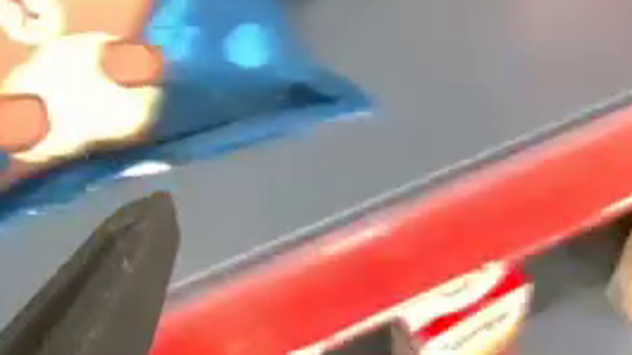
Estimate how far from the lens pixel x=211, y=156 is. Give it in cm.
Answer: That's 33.6 cm.
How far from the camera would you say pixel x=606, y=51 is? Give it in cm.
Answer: Depth: 35.8 cm.
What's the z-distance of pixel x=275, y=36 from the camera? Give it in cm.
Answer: I'd say 31.3 cm.
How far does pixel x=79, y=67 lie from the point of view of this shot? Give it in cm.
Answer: Looks like 28.4 cm.
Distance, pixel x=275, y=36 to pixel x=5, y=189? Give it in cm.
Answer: Estimated: 11.3 cm.
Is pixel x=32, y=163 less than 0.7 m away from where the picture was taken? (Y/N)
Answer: Y
